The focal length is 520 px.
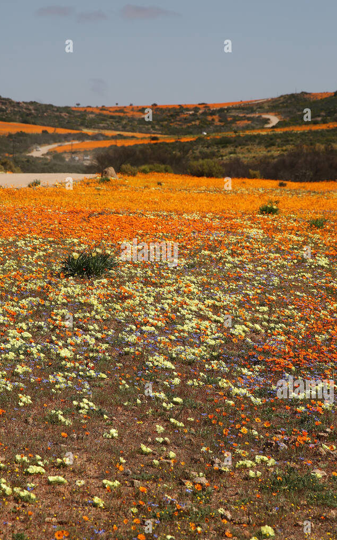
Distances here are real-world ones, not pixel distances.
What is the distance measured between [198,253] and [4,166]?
135 feet

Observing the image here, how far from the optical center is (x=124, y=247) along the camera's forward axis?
19.9 metres

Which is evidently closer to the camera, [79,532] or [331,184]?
[79,532]

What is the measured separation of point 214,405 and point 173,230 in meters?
13.6

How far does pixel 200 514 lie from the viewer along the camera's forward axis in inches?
275

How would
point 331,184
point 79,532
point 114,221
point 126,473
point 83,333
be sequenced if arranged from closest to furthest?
point 79,532, point 126,473, point 83,333, point 114,221, point 331,184

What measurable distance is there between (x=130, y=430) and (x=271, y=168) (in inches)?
1864

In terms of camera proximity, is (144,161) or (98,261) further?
(144,161)

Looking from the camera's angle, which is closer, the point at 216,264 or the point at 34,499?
the point at 34,499

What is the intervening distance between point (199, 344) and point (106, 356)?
2.54 meters

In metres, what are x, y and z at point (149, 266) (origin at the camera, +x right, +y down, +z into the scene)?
(-0.68, -0.14, 18.30)

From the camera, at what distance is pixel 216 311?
594 inches

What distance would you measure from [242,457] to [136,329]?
17.0ft

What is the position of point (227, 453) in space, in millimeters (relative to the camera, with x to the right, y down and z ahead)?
(978, 3030, 8571)

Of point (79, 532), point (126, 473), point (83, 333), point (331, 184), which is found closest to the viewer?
point (79, 532)

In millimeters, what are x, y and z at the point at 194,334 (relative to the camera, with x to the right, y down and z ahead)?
(667, 1660, 13403)

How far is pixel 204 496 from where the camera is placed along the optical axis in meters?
7.44

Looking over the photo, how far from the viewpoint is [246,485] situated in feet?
25.9

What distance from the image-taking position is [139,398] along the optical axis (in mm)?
10146

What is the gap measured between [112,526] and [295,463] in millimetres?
3525

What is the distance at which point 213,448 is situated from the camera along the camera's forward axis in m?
8.79

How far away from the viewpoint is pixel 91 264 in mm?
16330

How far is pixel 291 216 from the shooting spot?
28.6 m
